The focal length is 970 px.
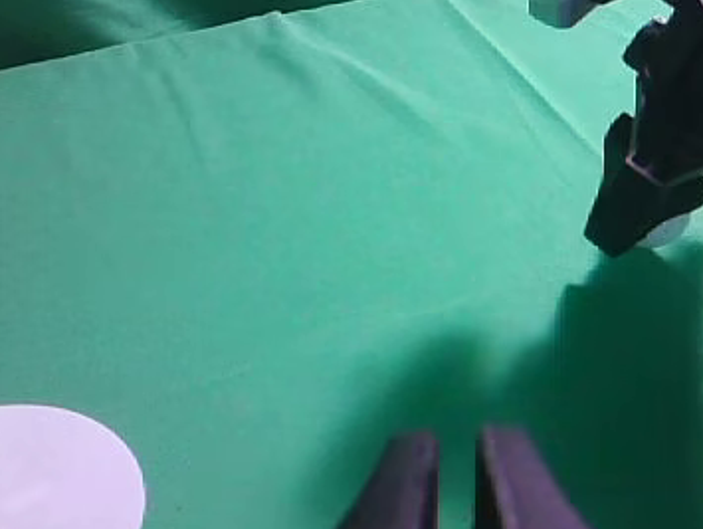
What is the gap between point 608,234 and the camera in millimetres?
472

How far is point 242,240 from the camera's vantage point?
541 mm

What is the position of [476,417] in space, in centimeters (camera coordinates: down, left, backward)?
(6.8, -5.5, -43.0)

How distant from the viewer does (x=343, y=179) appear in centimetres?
58.0

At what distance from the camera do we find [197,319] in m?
0.50

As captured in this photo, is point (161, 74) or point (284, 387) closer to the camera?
point (284, 387)

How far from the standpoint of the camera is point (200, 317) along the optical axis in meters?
0.50

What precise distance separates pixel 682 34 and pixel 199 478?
272 mm

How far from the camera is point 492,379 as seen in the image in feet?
1.46

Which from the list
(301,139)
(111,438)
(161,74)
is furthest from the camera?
(161,74)

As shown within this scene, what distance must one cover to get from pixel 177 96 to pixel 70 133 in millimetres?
74

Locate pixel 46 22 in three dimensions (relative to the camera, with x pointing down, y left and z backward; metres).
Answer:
(-0.174, 0.218, -0.727)

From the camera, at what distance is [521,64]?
669mm

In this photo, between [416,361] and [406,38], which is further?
[406,38]

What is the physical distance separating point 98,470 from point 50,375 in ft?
0.23

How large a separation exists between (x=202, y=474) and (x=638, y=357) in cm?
20.3

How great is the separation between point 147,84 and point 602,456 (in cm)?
42.2

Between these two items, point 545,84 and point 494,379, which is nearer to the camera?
point 494,379

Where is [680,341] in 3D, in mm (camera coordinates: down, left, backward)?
(37, -156, -453)

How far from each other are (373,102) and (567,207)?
16.7cm

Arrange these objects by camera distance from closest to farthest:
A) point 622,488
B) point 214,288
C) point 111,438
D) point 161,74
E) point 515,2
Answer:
point 622,488 → point 111,438 → point 214,288 → point 161,74 → point 515,2

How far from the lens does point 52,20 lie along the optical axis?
72.8 cm

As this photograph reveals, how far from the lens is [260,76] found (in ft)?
2.24
